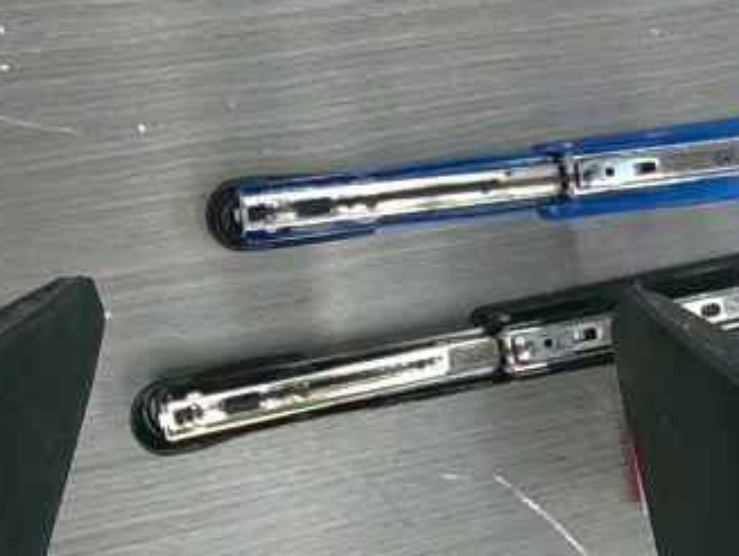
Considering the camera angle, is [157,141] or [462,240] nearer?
[157,141]

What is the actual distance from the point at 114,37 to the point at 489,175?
15.6 centimetres

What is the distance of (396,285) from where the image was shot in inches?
14.29

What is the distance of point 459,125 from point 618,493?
0.170 metres

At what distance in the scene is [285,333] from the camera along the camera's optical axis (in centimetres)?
35.4

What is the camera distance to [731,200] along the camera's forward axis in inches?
15.33

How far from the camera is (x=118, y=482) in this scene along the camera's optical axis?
13.49 inches

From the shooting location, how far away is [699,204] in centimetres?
39.0

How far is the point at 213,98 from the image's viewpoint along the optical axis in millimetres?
345

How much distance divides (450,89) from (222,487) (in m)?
0.184

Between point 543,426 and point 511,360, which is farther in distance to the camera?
point 543,426

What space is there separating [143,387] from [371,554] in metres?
0.113

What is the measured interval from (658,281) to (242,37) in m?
0.202

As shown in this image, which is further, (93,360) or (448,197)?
(448,197)

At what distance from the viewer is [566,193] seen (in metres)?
0.352

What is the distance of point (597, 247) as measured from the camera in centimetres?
38.1

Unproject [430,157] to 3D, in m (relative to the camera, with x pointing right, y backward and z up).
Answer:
(0.025, -0.364, 0.050)

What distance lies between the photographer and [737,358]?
109 mm

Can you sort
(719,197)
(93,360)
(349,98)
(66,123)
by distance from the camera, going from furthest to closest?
(719,197), (349,98), (66,123), (93,360)

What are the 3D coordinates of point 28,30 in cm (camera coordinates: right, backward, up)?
(-13.1, -33.0, 9.5)

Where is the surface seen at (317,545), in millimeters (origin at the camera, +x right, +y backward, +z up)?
(-21, -359, -105)

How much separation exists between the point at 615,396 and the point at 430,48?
0.168 metres

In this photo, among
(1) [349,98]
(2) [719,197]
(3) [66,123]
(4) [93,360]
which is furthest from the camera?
(2) [719,197]
